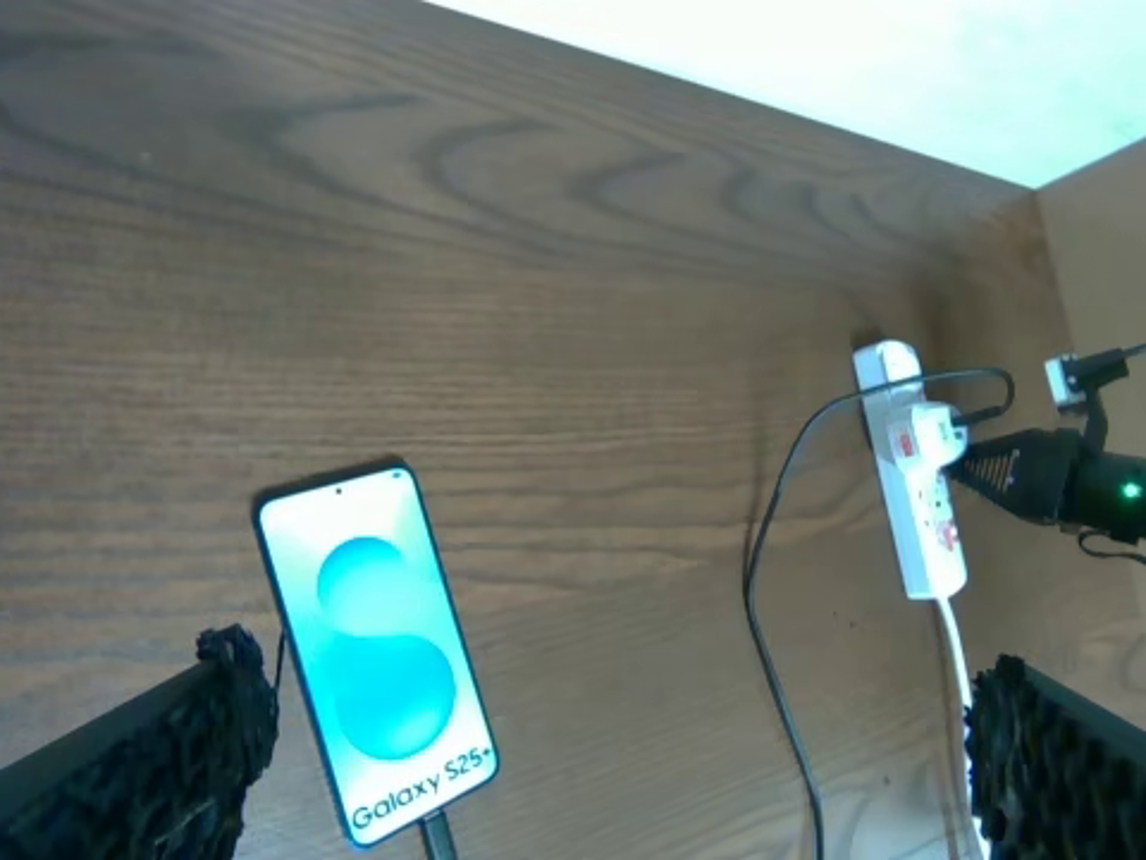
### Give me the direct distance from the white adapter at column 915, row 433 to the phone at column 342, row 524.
41.0 cm

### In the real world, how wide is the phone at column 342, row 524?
7.3 cm

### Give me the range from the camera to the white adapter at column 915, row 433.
57.4 cm

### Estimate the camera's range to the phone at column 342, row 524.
35.2 cm

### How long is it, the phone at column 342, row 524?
15.8 cm

